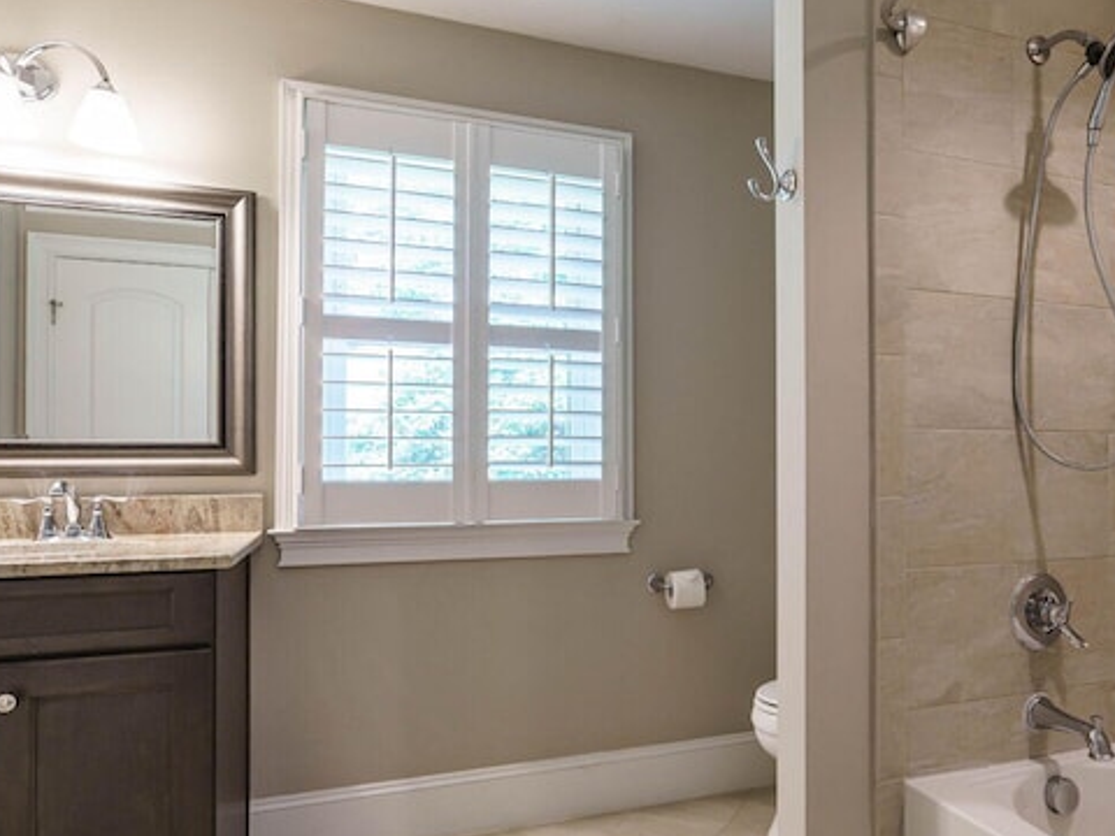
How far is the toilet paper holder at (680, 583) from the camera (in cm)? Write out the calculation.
Opposite edges: (647, 584), (714, 584)
Real size: about 21.8 cm
Apparent size = 714 - 647 = 67 px
Focal length: about 820 px
Distance = focal length * real size / apparent size = 820 * 21.8 / 67 = 266.8 cm
